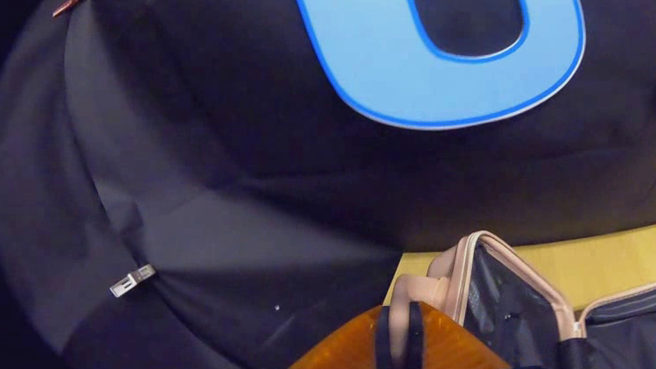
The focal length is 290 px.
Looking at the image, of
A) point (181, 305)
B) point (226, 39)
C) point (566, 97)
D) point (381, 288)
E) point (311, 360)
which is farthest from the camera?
point (381, 288)

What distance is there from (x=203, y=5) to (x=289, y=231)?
434mm

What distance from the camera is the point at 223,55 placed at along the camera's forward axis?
1.008ft

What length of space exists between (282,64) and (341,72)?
0.073m

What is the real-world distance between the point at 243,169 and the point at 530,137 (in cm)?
40.6

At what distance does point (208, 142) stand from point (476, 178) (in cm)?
40.2

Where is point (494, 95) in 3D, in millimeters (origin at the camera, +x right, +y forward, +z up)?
(156, 223, 100)

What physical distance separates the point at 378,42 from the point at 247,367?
0.690 m

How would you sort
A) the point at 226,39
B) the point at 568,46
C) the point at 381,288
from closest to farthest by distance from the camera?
the point at 568,46 < the point at 226,39 < the point at 381,288

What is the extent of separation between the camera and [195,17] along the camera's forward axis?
0.279 metres

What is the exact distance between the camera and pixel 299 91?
1.004 ft

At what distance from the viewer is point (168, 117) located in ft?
1.370

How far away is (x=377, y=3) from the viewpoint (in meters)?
0.210

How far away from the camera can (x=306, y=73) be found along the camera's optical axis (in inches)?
11.26

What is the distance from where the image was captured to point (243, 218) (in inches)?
19.18

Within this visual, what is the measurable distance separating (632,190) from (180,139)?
74.5 cm

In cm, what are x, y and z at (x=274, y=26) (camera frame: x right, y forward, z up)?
(-7.1, 26.1, 19.1)

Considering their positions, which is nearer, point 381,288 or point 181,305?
point 181,305

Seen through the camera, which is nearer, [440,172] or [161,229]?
[440,172]

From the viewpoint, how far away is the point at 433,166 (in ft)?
1.080

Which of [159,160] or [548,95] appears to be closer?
[548,95]

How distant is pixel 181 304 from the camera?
1.469ft

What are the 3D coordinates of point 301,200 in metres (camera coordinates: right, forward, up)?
(-0.043, 0.454, -0.029)
